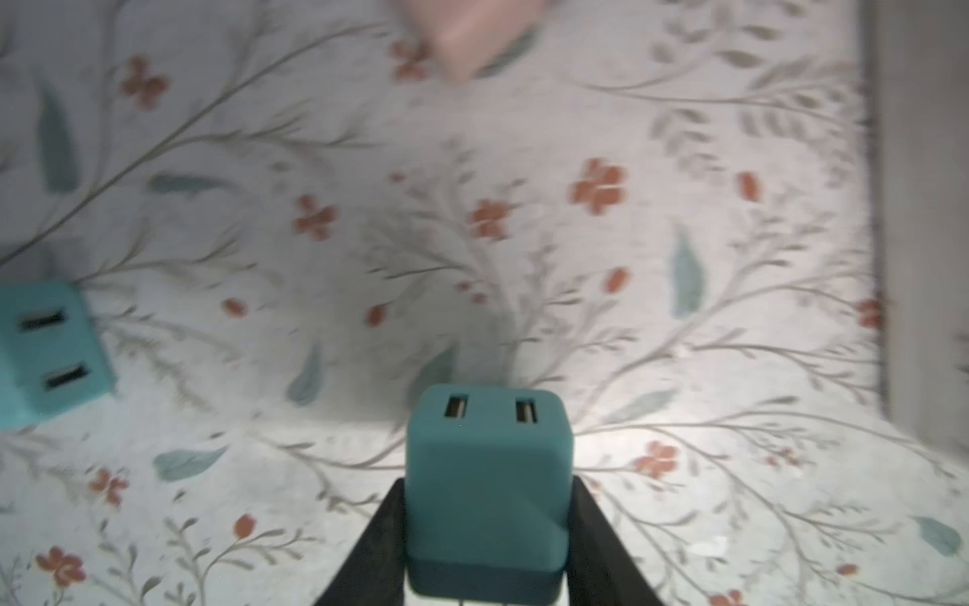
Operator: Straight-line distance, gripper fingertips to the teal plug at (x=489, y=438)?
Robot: around 3.0 centimetres
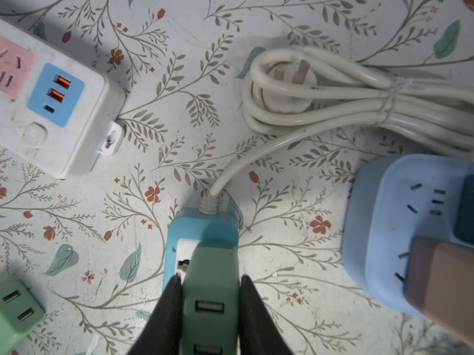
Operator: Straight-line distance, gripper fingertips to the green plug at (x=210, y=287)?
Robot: around 1.7 centimetres
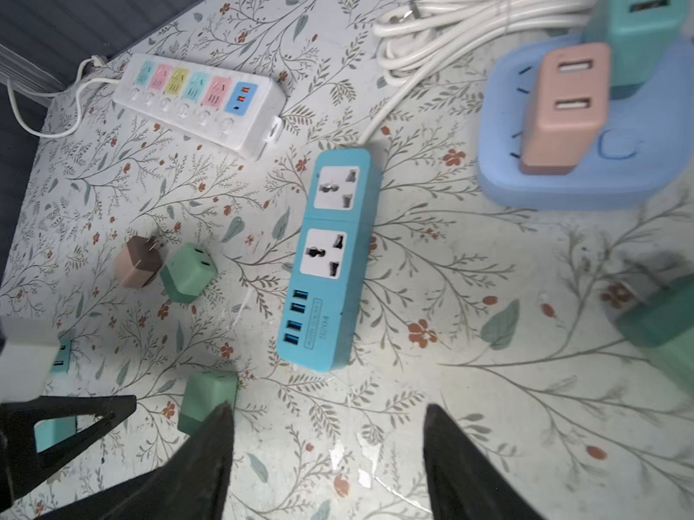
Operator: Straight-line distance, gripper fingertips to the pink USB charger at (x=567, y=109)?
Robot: around 15.8 centimetres
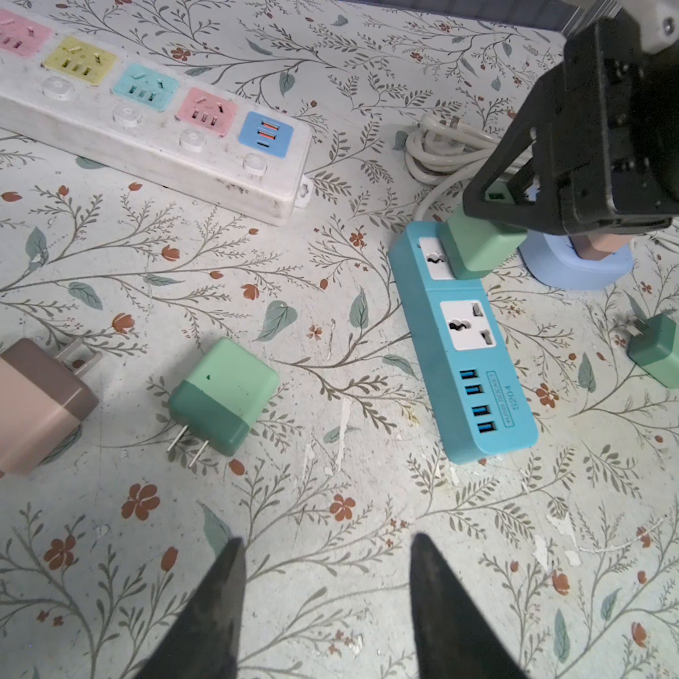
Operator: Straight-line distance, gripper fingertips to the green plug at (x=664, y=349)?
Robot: around 34.8 centimetres
